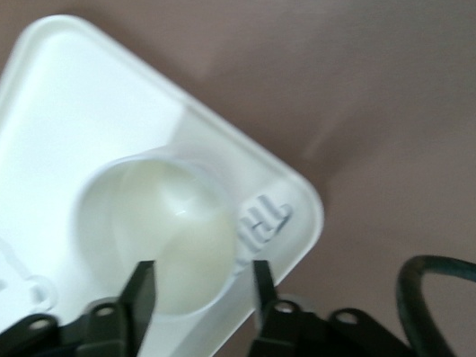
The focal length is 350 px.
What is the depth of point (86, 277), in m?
0.260
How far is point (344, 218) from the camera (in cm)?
22.0
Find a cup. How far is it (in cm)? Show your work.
Pixel: (158, 205)
Edge pixels: (154, 149), (159, 314)
Span in the image = sqrt((159 - 154)**2 + (314 - 149)**2) = 165 px
Actual span ~ 9.4 cm
Depth = focal length * actual span / span in the image = 350 * 9.4 / 165 = 19.9 cm
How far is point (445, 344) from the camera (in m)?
0.085
